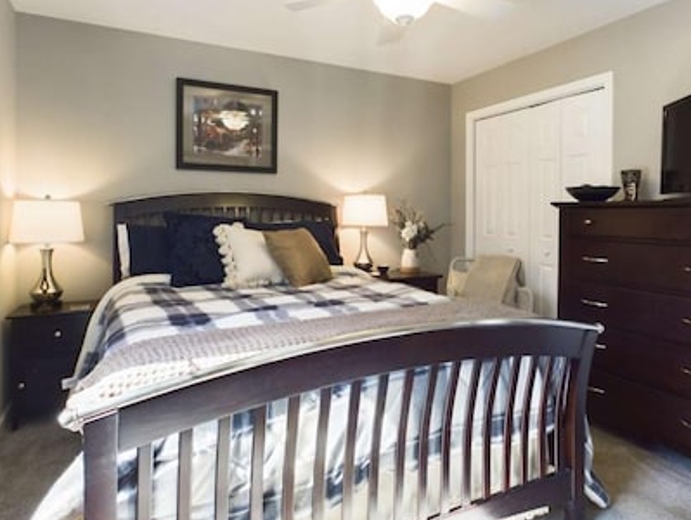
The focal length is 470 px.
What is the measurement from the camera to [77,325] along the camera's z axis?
9.02 feet

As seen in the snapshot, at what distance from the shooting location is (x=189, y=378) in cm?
107

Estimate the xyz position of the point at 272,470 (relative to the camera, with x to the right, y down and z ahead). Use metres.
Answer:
(-0.19, 0.55, 1.34)

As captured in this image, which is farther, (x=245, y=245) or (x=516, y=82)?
(x=516, y=82)

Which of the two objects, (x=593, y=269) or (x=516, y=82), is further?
(x=516, y=82)

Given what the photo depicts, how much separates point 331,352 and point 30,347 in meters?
2.19

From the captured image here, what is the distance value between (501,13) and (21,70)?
2.90m

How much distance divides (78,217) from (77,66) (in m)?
1.07

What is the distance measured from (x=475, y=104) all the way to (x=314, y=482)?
365 cm

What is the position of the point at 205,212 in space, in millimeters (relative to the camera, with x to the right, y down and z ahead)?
(-1020, -362, 3428)

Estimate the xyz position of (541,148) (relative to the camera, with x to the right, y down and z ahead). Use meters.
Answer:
(1.50, -0.87, 3.57)

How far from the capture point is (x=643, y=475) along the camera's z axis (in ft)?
7.55

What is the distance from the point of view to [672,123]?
251cm

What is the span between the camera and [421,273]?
3.98 meters

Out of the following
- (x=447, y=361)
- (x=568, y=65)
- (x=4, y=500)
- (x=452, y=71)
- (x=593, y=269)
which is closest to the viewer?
(x=447, y=361)

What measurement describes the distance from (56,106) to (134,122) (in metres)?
0.47

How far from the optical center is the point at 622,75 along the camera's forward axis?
2.90 metres

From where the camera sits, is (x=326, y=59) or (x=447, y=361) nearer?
(x=447, y=361)

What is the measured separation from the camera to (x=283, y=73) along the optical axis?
363cm

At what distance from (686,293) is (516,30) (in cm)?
196

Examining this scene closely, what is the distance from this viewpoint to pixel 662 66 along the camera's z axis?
2679 mm

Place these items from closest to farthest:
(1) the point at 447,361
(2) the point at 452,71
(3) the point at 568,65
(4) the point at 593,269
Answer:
(1) the point at 447,361
(4) the point at 593,269
(3) the point at 568,65
(2) the point at 452,71

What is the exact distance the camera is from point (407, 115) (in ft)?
13.8
